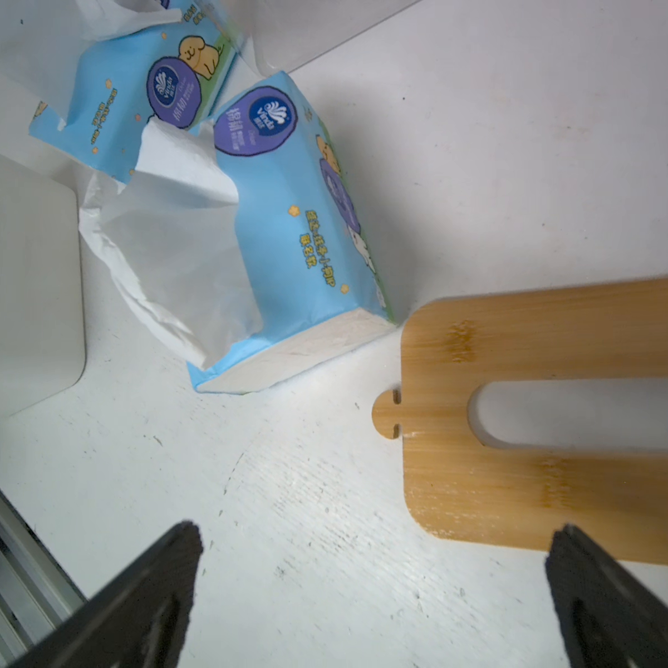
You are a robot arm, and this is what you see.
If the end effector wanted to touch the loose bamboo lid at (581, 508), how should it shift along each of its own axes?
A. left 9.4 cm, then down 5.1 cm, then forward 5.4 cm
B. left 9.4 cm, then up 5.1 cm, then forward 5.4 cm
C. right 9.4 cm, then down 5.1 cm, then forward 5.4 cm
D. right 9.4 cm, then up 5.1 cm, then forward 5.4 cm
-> C. right 9.4 cm, then down 5.1 cm, then forward 5.4 cm
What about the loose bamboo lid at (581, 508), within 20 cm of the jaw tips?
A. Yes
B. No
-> A. Yes
